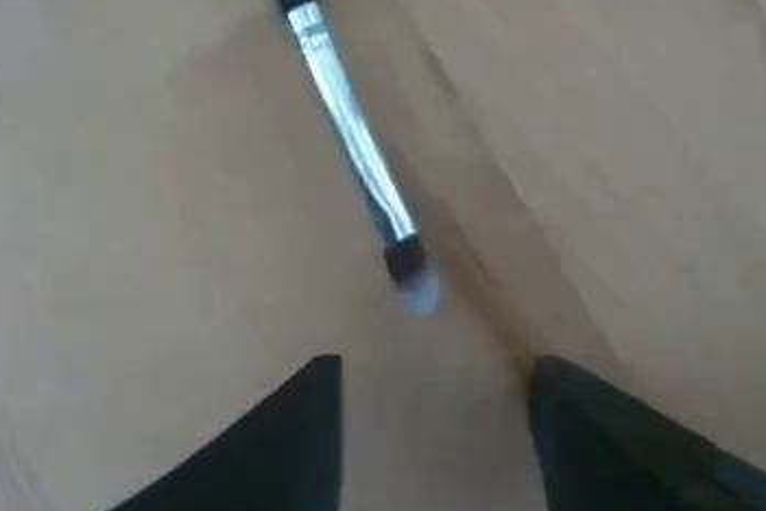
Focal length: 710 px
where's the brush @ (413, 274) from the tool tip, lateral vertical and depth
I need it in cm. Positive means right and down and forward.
[-0.5, -1.0, 2.1]

